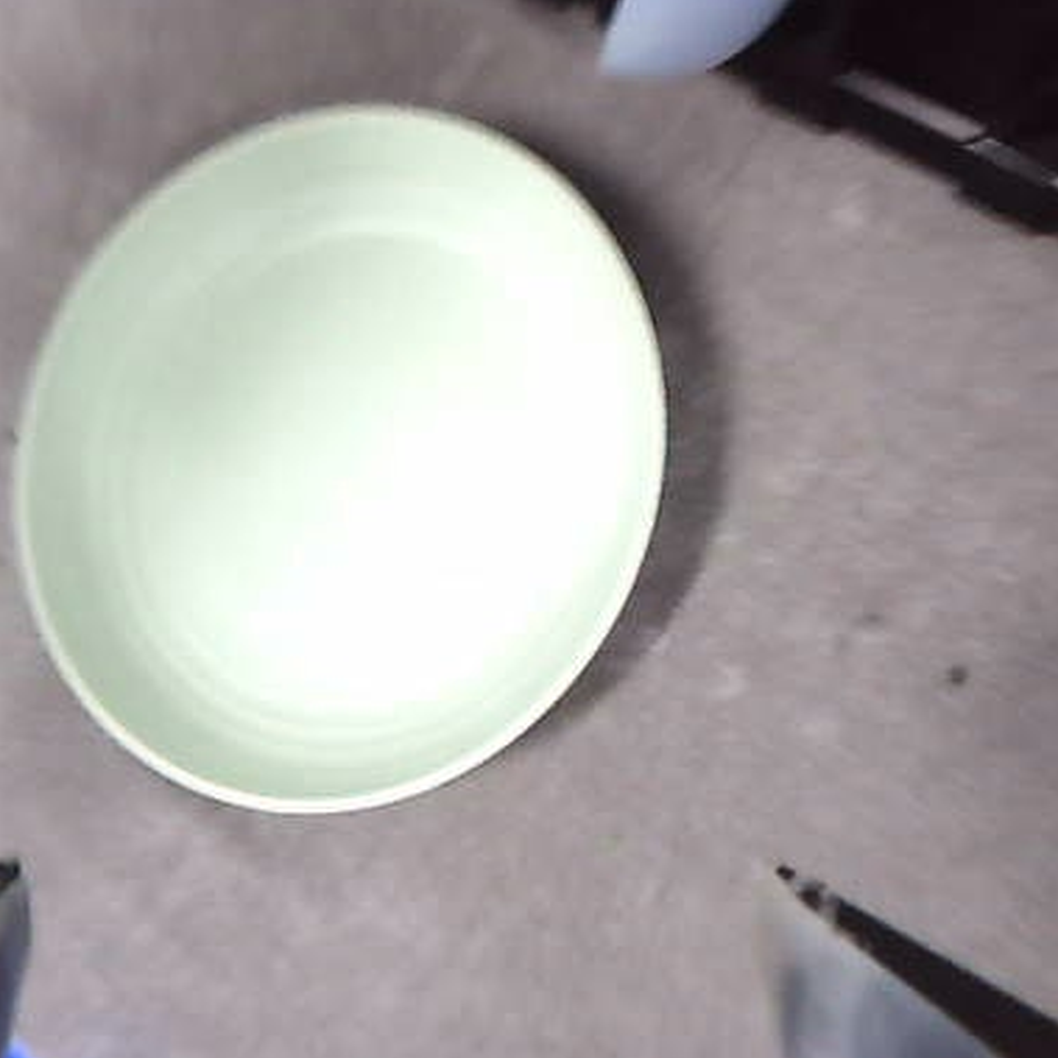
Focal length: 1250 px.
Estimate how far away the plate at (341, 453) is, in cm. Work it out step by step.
Physical size: about 19.6 cm
Edges: (339, 110), (339, 808)
Size in pixels = 808 - 110 = 698 px
Distance = focal length * physical size / size in pixels = 1250 * 19.6 / 698 = 35.1 cm
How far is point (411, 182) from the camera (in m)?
0.358
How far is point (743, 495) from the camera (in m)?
0.333
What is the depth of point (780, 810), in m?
0.322
